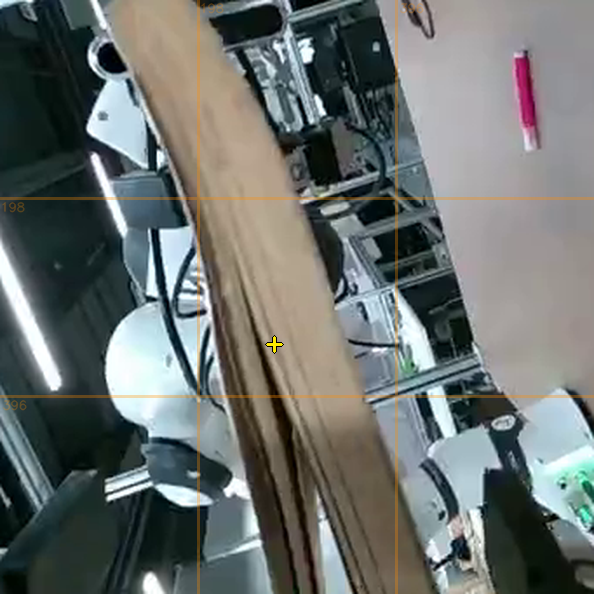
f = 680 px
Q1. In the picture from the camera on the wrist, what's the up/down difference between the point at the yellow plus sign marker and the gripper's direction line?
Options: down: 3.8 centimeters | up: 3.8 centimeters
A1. up: 3.8 centimeters

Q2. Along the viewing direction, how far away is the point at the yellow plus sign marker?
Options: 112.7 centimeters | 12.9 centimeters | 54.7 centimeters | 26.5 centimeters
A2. 12.9 centimeters

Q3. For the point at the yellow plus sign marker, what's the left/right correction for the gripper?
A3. Left: 0.3 centimeters.

